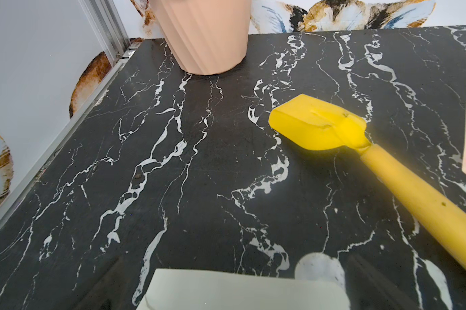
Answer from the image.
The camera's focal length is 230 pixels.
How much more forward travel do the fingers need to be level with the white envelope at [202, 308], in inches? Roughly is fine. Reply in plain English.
Ignoring sideways offset, the white envelope at [202, 308] is ahead of the fingertips along the gripper's axis by 1 in.
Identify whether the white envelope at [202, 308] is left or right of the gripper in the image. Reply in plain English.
To grasp the white envelope at [202, 308], the jaws have to slide left.
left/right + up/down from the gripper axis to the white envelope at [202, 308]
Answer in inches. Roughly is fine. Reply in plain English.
Aligning the claw with the white envelope at [202, 308] in gripper coordinates takes 1 in to the left and 3 in down.
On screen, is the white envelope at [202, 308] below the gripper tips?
Yes.
